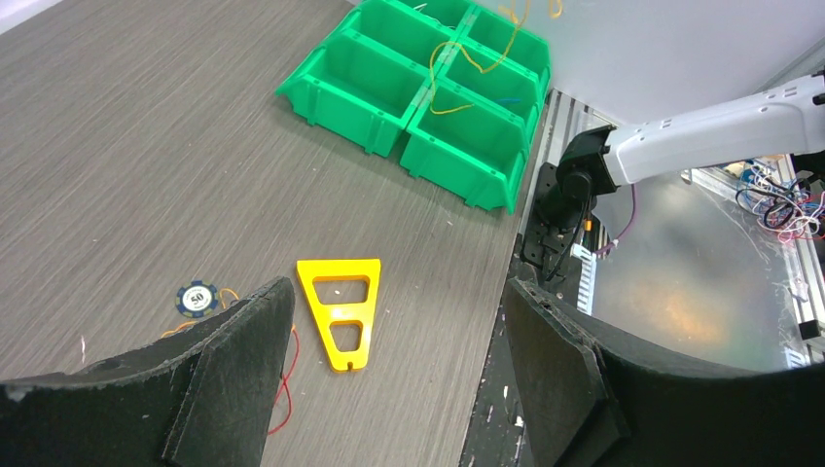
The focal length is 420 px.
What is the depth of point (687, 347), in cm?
59.5
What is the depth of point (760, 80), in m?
0.69
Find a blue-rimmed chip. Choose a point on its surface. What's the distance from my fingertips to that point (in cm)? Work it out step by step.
Where the fingertips would meet: pixel (403, 286), depth ~ 14.9 cm
Blue-rimmed chip: pixel (196, 301), depth ~ 42.9 cm
Forward = object depth - fingertip depth = 42.9 - 14.9 = 28.0 cm
Right of the fingertips ~ -21.9 cm
Down from the fingertips ~ 5.0 cm
Distance = sqrt(forward**2 + right**2 + down**2) = sqrt(28.0**2 + (-21.9)**2 + 5.0**2) = 35.9 cm
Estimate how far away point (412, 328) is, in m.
0.49
